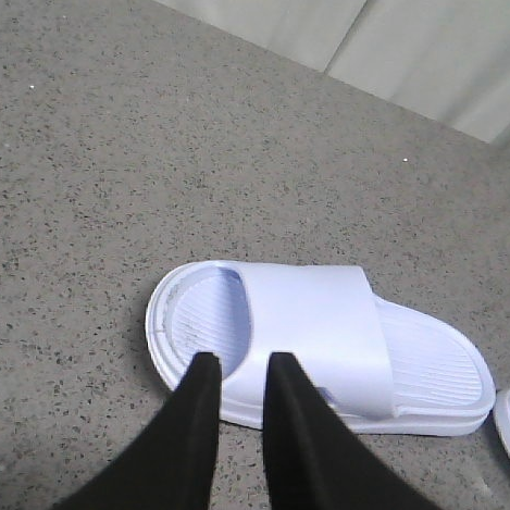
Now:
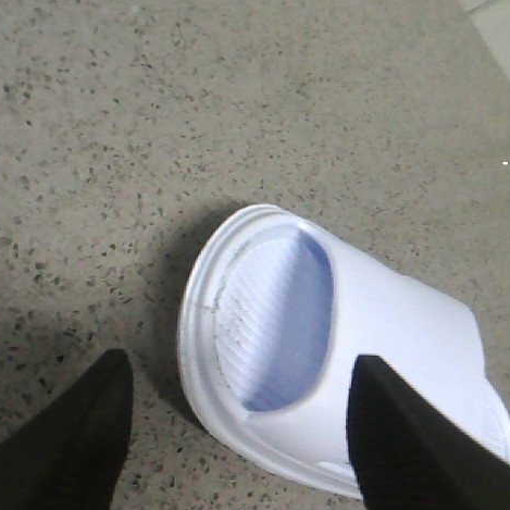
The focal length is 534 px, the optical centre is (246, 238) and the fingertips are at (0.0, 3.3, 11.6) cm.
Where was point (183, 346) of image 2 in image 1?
[155, 361]
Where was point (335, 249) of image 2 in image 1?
[242, 268]
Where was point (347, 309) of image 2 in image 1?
[259, 298]
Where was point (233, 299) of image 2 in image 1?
[183, 324]
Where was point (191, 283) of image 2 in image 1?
[147, 324]
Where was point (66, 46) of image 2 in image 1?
[30, 227]
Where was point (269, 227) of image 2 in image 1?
[190, 273]
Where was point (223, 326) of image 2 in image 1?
[180, 342]
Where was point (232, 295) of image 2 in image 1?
[181, 322]
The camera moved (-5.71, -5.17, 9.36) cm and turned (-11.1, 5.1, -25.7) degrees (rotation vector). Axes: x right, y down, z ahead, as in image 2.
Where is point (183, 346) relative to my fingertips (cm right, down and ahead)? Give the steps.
In image 1: (155, 361)
Lens distortion: small
Without the rotation = (155, 361) rotated by (11.1, -5.1, 25.7) degrees = (87, 198)
Shift in y = 198 − 346 = -148 px
Pixels from centre = 198 − 238 = -40 px
Depth = (focal length × move down − pixels from centre × move ahead) ÷ shift = (534 × (-5.17) − (-40) × 9.36) ÷ (-148) = (-2760.78 − (-374.4)) ÷ (-148) = -2386.38 ÷ (-148) = 16.1 cm
Right of the camera = (x − centre x) × depth ÷ focal length = (183 − 246) × 16.1 ÷ 534 = -1.9 cm
Down from the camera = (y − centre y) × depth ÷ focal length = (346 − 238) × 16.1 ÷ 534 = 3.3 cm
From the fingertips = (right, down, depth) − fingertips = (-1.9, 3.3, 16.1) − (0.0, 3.3, 11.6) = (-1.9, 0.0, 4.5) cm
Between the fingers? no
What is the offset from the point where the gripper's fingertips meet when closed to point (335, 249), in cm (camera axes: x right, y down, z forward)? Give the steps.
In image 1: (242, 268)
Lens distortion: small
Without the rotation = (242, 268) rotated by (11.1, -5.1, 25.7) degrees = (206, 152)
Shift in x = 206 − 335 = -129 px
Pixels from centre = 206 − 246 = -40 px
Depth = (focal length × move right − pixels from centre × move ahead) ÷ shift = (534 × (-5.71) − (-40) × 9.36) ÷ (-129) = (-3049.14 − (-374.4)) ÷ (-129) = -2674.74 ÷ (-129) = 20.7 cm
Right of the camera = (x − centre x) × depth ÷ focal length = (335 − 246) × 20.7 ÷ 534 = 3.4 cm
Down from the camera = (y − centre y) × depth ÷ focal length = (249 − 238) × 20.7 ÷ 534 = 0.4 cm
From the fingertips = (right, down, depth) − fingertips = (3.4, 0.4, 20.7) − (0.0, 3.3, 11.6) = (3.4, -2.9, 9.1) cm
Between the fingers? no
